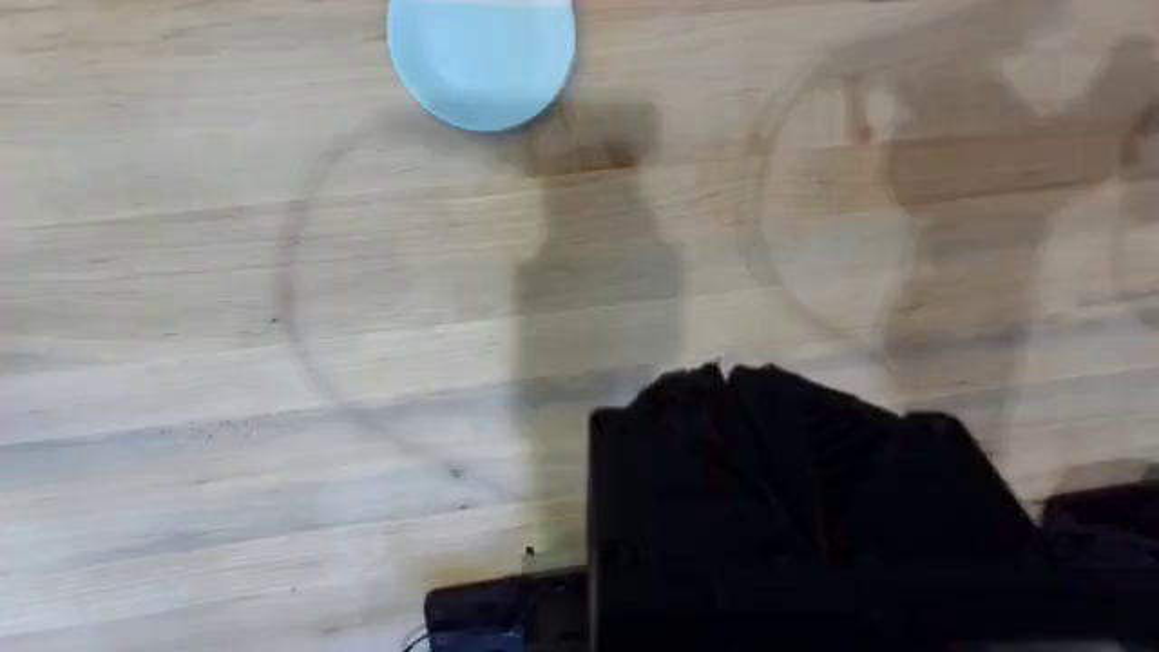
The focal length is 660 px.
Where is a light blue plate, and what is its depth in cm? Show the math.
Pixel: (480, 51)
Opposite edges: (395, 66), (571, 66)
Size in pixels = 571 - 395 = 176 px
Real size ≈ 10.8 cm
Depth = focal length · real size / size in pixels = 660 · 10.8 / 176 = 40.5 cm
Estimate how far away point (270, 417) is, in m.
0.450
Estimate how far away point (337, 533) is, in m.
0.472
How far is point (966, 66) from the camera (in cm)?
44.9
